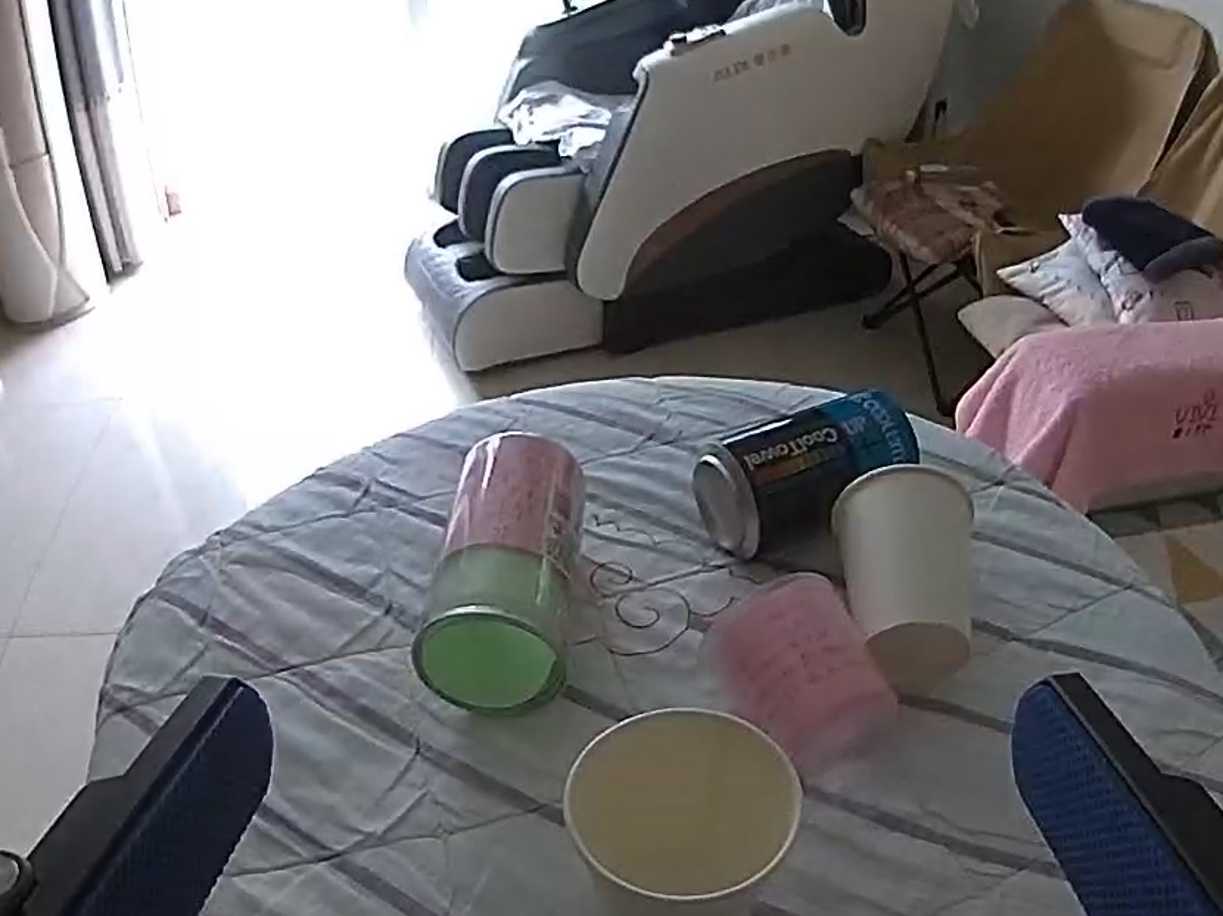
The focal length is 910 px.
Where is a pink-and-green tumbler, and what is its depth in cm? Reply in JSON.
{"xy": [504, 575], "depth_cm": 36.9}
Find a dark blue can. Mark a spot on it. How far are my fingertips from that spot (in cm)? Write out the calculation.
Where the fingertips would meet: pixel (633, 658), depth ≈ 13.1 cm
Dark blue can: pixel (803, 467), depth ≈ 44.2 cm
Forward = object depth - fingertip depth = 44.2 - 13.1 = 31.1 cm
Right of the fingertips ≈ 8.3 cm
Down from the fingertips ≈ -1.2 cm
Total distance = √(forward² + right² + down²) = √(31.1² + 8.3² + (-1.2)²) = 32.2 cm
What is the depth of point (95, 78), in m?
2.161
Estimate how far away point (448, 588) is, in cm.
36.4
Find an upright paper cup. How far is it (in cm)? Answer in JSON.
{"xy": [680, 838], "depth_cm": 26.7}
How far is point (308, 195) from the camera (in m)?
2.878
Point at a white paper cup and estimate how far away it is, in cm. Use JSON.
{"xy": [902, 563], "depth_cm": 38.8}
